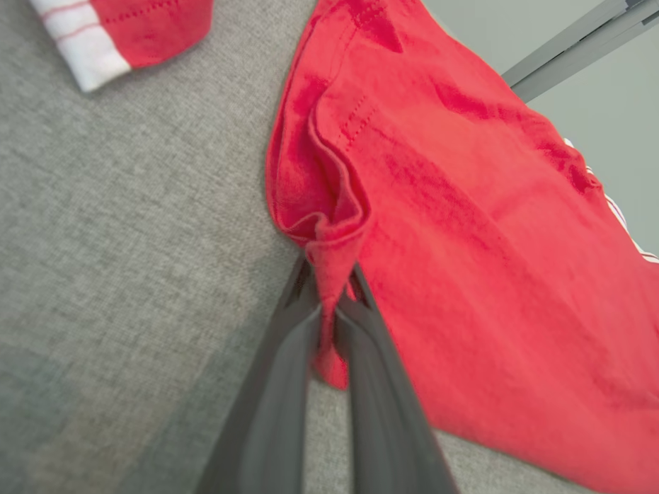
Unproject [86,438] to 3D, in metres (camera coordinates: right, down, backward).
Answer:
(-0.046, 0.036, -0.063)

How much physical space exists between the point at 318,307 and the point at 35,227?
0.061 m

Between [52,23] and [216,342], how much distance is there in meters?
0.078

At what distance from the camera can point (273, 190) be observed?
0.334ft

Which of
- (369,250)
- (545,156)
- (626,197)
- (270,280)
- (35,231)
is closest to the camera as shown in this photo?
(35,231)

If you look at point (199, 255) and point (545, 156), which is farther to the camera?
point (545, 156)

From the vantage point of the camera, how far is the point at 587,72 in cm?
52.1

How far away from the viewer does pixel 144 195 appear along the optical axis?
0.080 m

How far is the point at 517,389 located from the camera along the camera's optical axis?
0.126 metres

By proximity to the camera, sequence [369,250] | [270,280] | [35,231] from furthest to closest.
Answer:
1. [369,250]
2. [270,280]
3. [35,231]

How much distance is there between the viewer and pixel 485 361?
0.395ft

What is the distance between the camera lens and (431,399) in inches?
4.36

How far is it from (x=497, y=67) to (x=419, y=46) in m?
0.471

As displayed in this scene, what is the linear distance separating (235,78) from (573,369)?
0.181 meters

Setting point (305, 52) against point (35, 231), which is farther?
point (305, 52)

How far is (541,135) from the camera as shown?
24.6cm

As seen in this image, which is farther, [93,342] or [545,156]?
[545,156]

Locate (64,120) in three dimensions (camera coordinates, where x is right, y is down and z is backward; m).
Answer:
(-0.061, -0.029, -0.074)

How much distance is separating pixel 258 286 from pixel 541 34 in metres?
0.611

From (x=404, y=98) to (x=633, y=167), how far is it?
697 millimetres

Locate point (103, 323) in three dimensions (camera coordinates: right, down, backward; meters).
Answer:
(-0.046, 0.016, -0.069)

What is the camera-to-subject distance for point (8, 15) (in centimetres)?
7.3

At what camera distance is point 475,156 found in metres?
0.177
